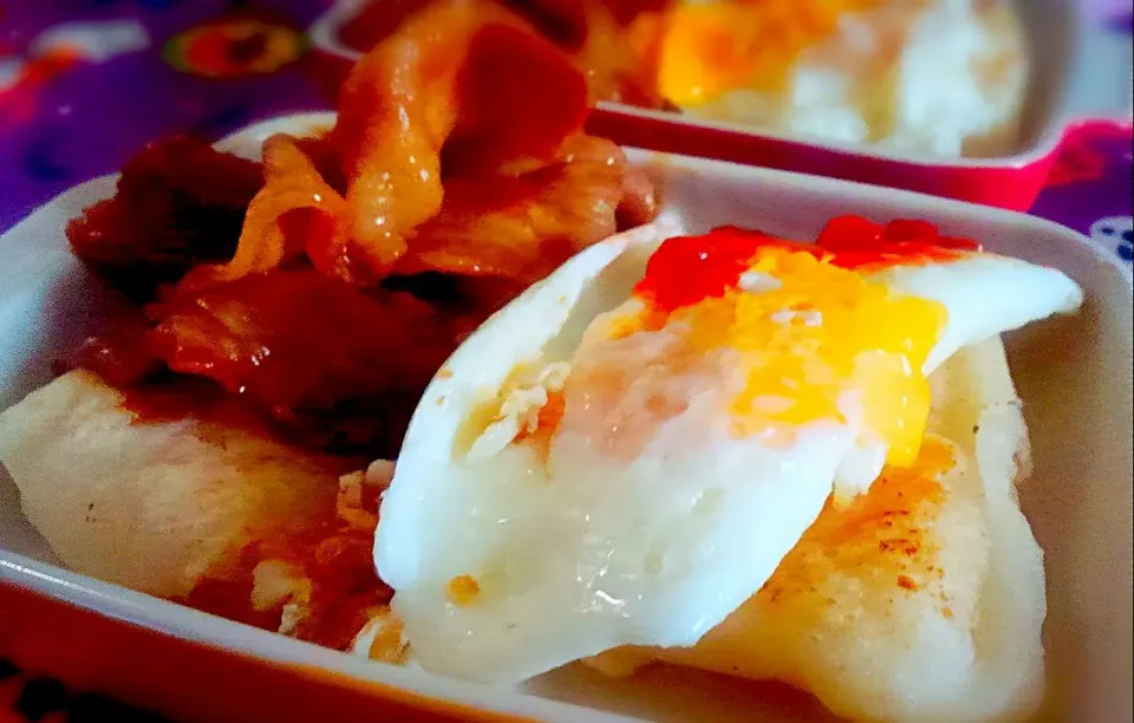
Question: Measure the red sauce on egg at pixel 741,247 to the runny egg yolk at pixel 805,326, straight line.
Answer: Estimated: 23 mm.

Question: how far away is the fried egg at pixel 672,431 from the camera in this shot
Answer: Estimated at 176 mm.

Question: distance from camera to the spot at pixel 75,303?
Answer: Its depth is about 226 mm.

